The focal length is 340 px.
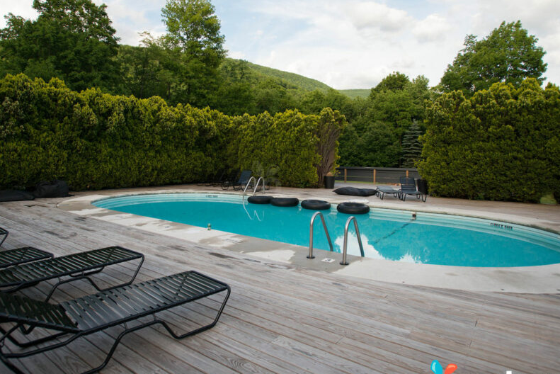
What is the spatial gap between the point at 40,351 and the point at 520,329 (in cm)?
322

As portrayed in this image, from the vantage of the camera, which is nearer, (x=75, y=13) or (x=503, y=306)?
(x=503, y=306)

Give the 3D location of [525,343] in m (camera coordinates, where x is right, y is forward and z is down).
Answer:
(1.67, 2.43, 1.06)

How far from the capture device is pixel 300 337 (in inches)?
94.1

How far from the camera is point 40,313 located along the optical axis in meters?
1.88

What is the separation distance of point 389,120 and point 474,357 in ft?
111

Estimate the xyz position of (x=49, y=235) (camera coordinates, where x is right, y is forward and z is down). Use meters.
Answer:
(-3.70, 5.21, 0.77)

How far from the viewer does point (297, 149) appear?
14100mm

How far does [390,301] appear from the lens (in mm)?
3090

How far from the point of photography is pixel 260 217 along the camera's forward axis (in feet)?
30.8

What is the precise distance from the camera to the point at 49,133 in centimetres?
1077

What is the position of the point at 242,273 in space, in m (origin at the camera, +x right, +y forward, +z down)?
(-0.43, 3.79, 0.96)

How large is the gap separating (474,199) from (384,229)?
4889 millimetres

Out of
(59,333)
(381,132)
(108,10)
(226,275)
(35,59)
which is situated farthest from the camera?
(381,132)

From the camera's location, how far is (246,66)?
36892mm

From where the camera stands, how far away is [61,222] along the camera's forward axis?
20.6ft

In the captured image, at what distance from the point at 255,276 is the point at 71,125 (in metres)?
10.7

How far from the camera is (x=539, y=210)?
9247mm

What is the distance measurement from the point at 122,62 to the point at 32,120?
17.5 meters

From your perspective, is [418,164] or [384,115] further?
[384,115]

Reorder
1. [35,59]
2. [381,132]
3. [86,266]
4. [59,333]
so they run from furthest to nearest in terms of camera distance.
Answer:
1. [381,132]
2. [35,59]
3. [86,266]
4. [59,333]

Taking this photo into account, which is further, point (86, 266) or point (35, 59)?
point (35, 59)

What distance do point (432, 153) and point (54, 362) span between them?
11.8m
